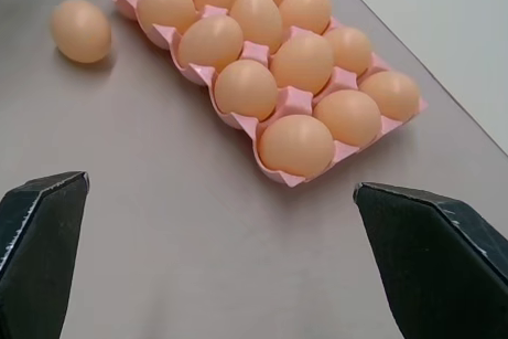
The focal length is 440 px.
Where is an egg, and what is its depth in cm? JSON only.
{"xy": [80, 29], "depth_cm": 28.7}
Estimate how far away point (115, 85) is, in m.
0.302
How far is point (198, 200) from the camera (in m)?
0.253
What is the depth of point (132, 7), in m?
0.319
